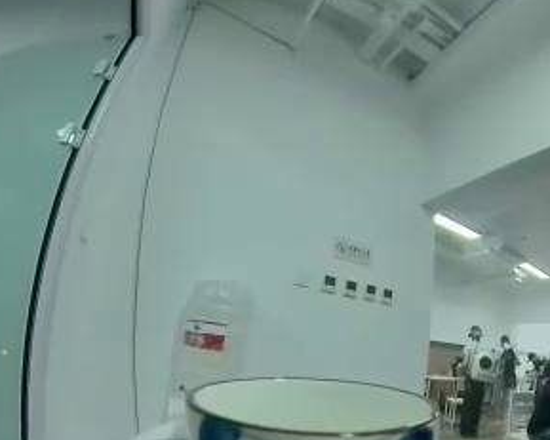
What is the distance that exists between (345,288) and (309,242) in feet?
1.023

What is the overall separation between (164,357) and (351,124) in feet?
5.475

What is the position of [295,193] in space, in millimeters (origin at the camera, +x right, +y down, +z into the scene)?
(106, -139, 1525)

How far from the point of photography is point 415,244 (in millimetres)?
1743

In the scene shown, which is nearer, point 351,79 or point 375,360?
point 375,360

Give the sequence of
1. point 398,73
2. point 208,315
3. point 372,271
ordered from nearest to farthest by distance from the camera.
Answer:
point 208,315
point 372,271
point 398,73

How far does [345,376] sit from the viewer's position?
1.294 metres

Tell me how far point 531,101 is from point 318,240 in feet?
4.611

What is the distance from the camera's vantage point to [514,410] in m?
1.796

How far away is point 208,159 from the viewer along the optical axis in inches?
55.61

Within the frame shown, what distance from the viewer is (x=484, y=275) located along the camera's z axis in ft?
14.181

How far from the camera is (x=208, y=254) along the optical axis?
126.7cm

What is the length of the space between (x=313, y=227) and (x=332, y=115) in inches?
29.99

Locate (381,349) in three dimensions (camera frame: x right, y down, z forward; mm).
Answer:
(600, 705, 1417)

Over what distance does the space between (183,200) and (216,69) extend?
796mm

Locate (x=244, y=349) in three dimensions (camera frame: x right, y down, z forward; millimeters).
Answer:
(-123, 476, 997)

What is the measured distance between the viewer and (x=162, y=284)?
115.8cm

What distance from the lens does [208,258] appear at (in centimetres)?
126.1

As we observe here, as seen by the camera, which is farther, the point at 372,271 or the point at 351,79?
the point at 351,79

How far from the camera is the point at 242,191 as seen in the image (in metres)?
1.420

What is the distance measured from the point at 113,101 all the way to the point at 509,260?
17.607 ft

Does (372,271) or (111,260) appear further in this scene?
(372,271)

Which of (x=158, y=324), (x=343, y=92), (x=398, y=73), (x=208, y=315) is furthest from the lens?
(x=398, y=73)
